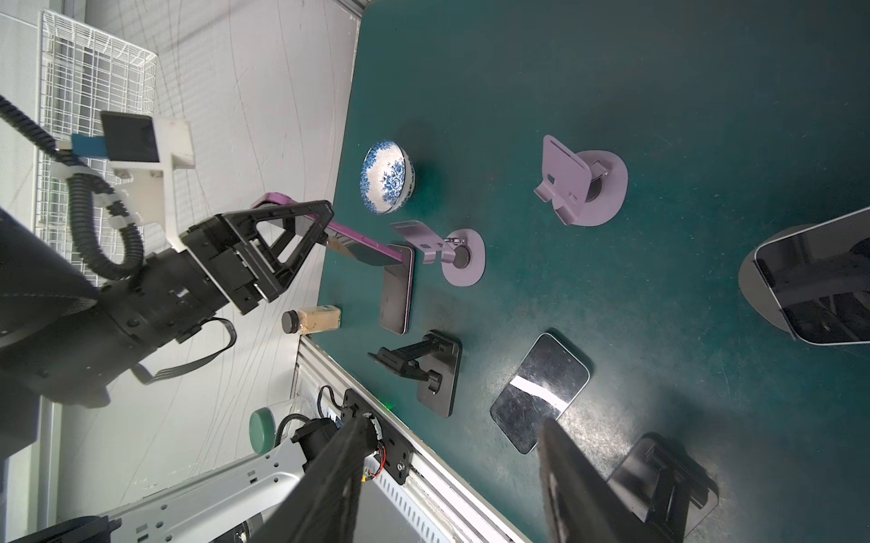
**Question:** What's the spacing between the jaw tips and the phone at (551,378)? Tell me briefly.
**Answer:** The gap is 0.321 m.

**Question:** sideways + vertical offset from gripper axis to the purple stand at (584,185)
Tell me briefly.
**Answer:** Shift 0.128 m to the right and 0.021 m up.

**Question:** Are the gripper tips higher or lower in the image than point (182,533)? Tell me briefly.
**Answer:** The gripper tips are higher in the image.

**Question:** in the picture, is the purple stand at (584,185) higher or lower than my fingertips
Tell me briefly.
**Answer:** In the picture, the purple stand at (584,185) appears higher than the fingertips.

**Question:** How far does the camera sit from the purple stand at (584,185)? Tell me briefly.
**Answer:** Roughly 0.286 m.

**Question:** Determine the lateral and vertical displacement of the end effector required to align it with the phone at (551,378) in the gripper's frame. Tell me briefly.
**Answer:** Shift 0.128 m to the right and 0.198 m down.

